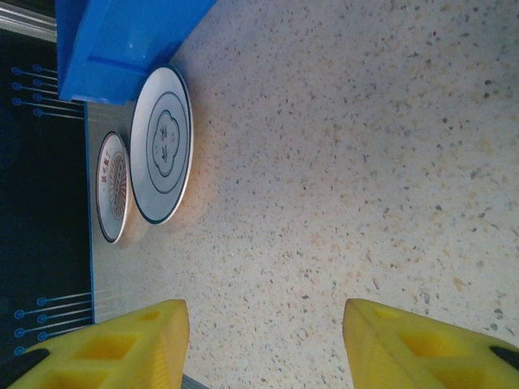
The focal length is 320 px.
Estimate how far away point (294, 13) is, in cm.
21.8
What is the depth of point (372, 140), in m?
0.173
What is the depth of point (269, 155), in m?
0.239
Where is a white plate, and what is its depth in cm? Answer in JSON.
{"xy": [160, 143], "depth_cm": 38.1}
